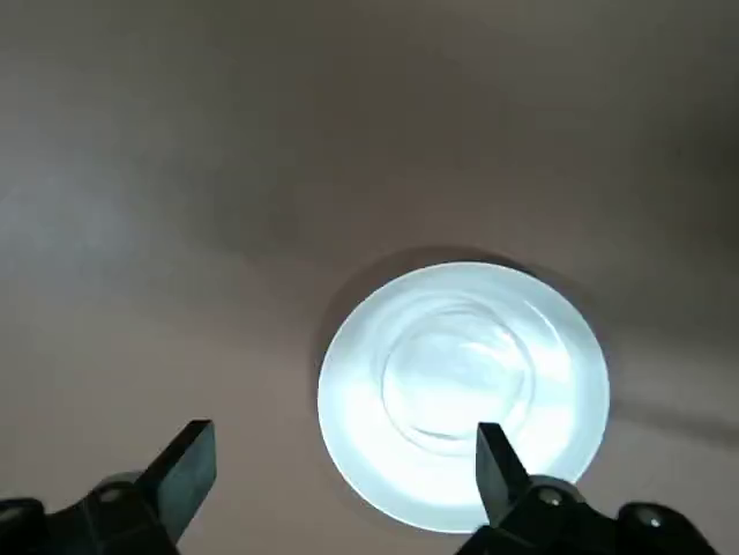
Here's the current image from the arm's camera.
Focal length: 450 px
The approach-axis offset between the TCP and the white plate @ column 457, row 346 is 14.4 cm.
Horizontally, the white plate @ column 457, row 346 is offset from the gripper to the right.
